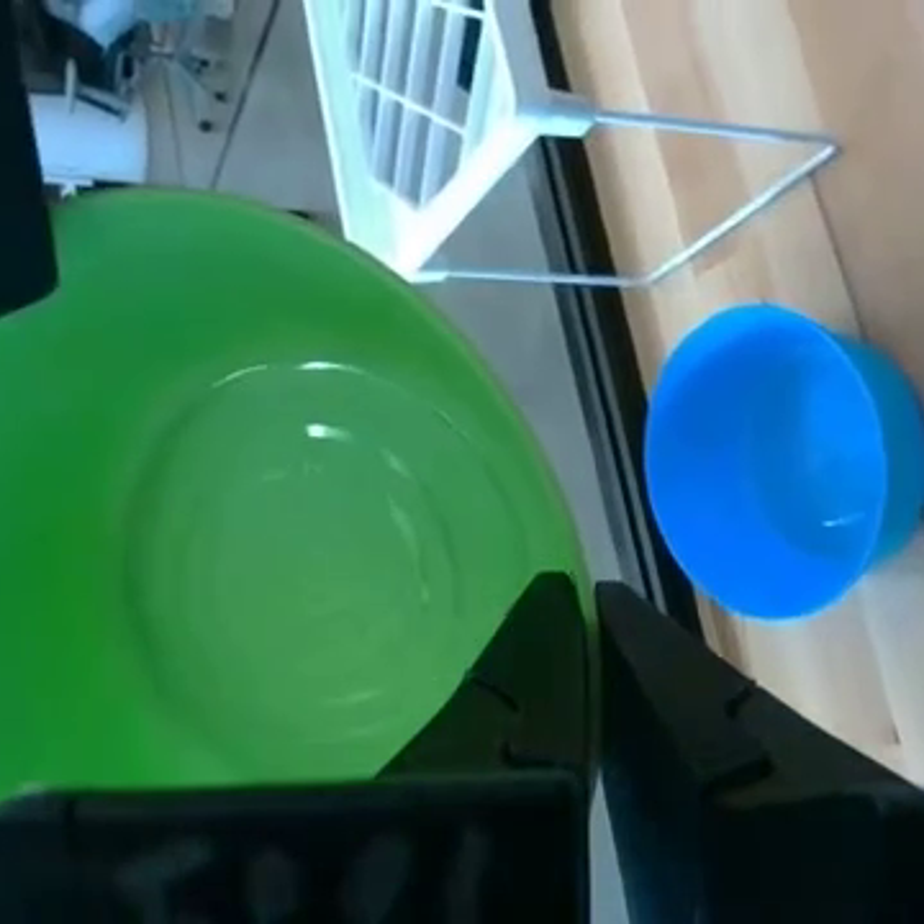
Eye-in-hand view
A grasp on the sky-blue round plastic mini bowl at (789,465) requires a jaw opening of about 0.116m.
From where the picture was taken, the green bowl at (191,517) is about 0.143m away.
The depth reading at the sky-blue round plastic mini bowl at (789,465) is 0.354m.
